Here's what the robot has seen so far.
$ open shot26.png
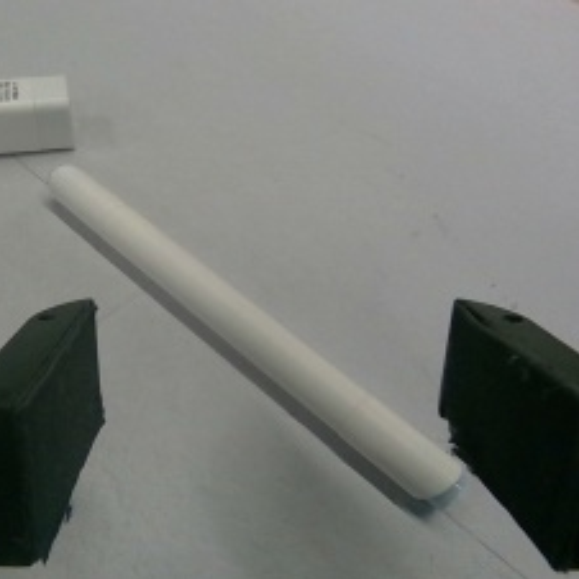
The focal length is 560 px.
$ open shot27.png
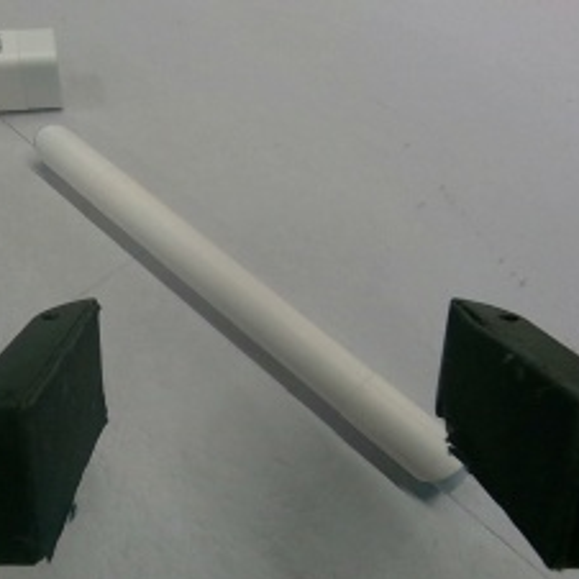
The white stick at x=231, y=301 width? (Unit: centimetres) 1.2
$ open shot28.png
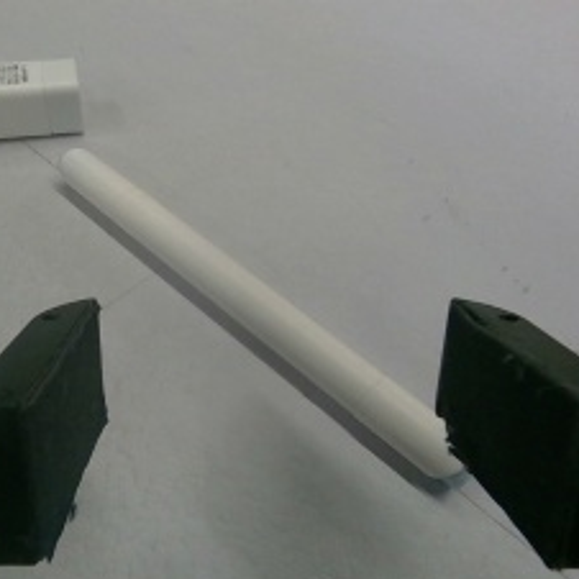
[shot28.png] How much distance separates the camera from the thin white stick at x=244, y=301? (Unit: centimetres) 15.0
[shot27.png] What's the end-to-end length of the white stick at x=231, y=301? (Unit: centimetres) 14.4
